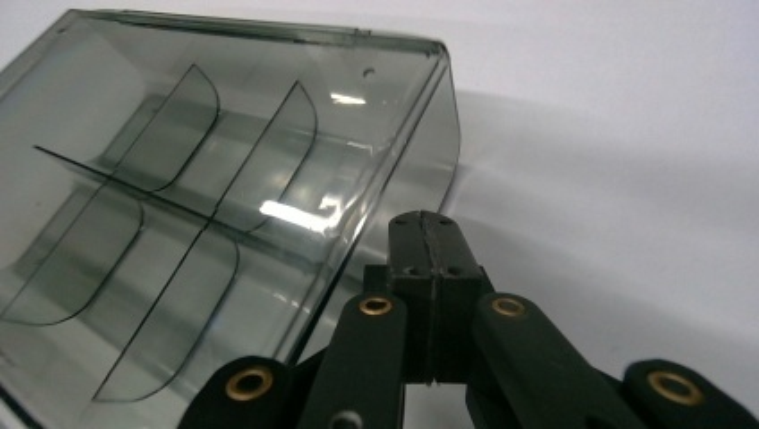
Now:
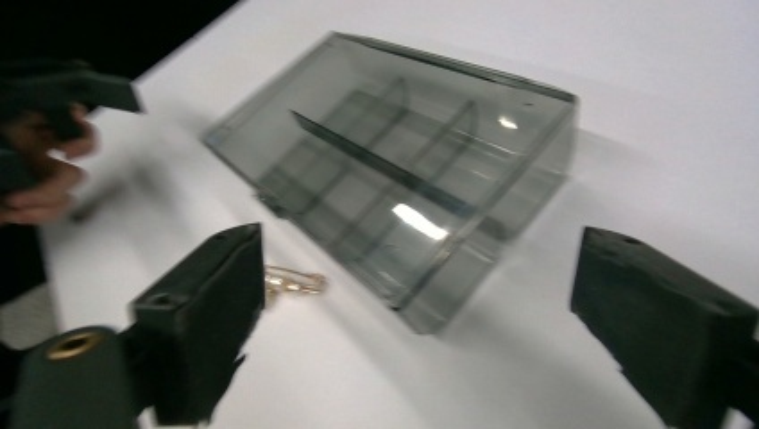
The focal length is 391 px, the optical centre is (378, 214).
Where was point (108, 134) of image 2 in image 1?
out of view
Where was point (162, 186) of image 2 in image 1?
out of view
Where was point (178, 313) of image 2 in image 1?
on the gripper
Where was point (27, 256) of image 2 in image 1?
out of view
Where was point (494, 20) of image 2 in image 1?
out of view
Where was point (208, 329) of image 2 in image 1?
on the gripper
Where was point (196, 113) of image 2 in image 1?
out of view
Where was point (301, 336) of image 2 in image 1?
out of view
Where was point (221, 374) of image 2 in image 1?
on the gripper
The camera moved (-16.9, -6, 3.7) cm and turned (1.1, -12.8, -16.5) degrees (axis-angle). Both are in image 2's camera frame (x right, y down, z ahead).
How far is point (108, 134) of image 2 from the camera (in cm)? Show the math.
In image 1: out of view, so can't triangulate
Depth ≈ 43.8 cm
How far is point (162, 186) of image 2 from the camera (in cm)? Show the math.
In image 1: out of view, so can't triangulate
Depth ≈ 33.8 cm
